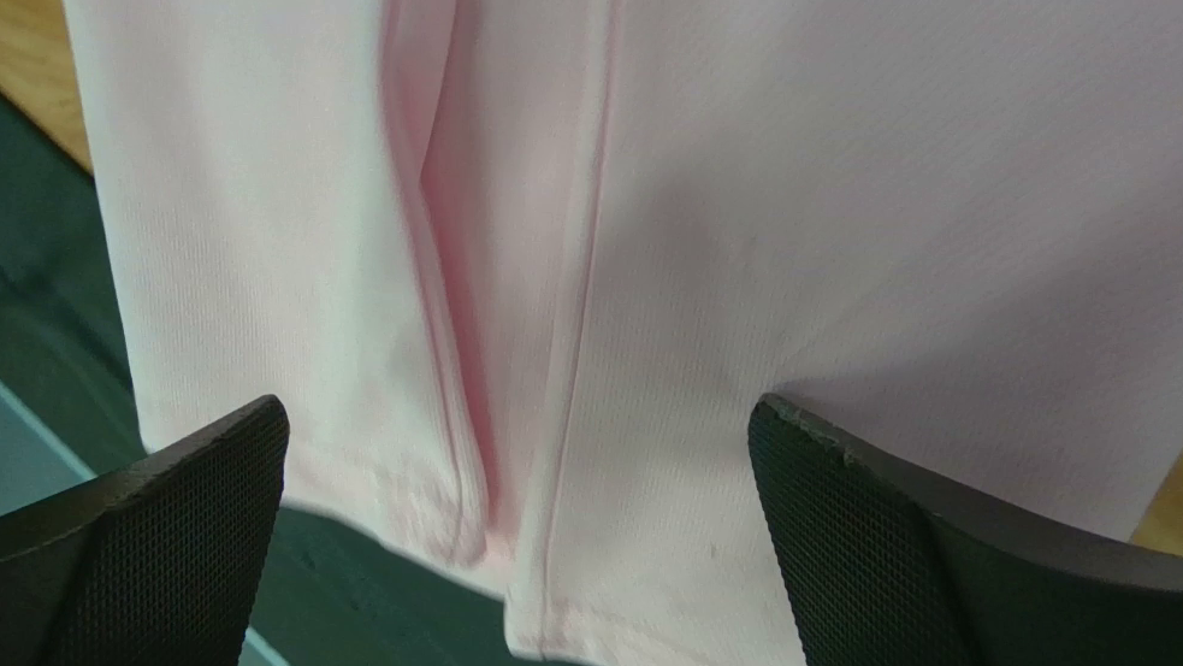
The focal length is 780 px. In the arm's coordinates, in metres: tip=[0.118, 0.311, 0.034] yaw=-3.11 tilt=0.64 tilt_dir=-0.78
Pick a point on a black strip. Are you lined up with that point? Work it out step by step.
Black strip: pixel (362, 637)
Where the gripper would land if it went straight down: (574, 348)
Error right in the picture ≈ -0.073 m
Error up in the picture ≈ -0.122 m
Picture right, in the arm's axes = (cos(yaw), sin(yaw)) = (cos(-3.11), sin(-3.11)) = (-1.000, -0.032)
Picture up, in the arm's axes = (-sin(yaw), cos(yaw)) = (0.032, -1.000)
Move = error right × picture right + error up × picture up = -0.073 × (-1.000, -0.032) + (-0.122) × (0.032, -1.000) = (0.069, 0.124) m
New position = tip + move = (0.118, 0.311) + (0.069, 0.124) = (0.187, 0.435) m
Length of the move = √(0.069² + 0.124²) = 0.142 m
Lined up (within 0.02 m)? 0.142 ≥ 0.02, so no
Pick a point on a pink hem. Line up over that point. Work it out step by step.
Pink hem: pixel (642, 655)
Where the gripper would land if it went straight down: (574, 348)
Error right in the picture ≈ 0.019 m
Error up in the picture ≈ -0.085 m
Picture right, in the arm's axes = (cos(yaw), sin(yaw)) = (cos(-3.11), sin(-3.11)) = (-1.000, -0.032)
Picture up, in the arm's axes = (-sin(yaw), cos(yaw)) = (0.032, -1.000)
Move = error right × picture right + error up × picture up = 0.019 × (-1.000, -0.032) + (-0.085) × (0.032, -1.000) = (-0.022, 0.084) m
New position = tip + move = (0.118, 0.311) + (-0.022, 0.084) = (0.096, 0.395) m
Length of the move = √((-0.022)² + 0.084²) = 0.087 m
Lined up already (within 0.02 m)? 0.087 ≥ 0.02, so no
